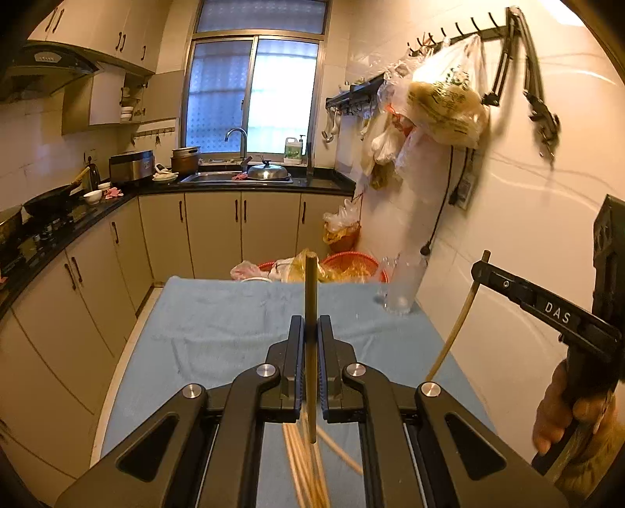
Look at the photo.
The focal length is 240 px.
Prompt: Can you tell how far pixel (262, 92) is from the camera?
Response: 161.2cm

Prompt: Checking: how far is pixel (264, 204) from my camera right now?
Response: 143.4cm

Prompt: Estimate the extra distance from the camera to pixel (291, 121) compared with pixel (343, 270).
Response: 69.8cm

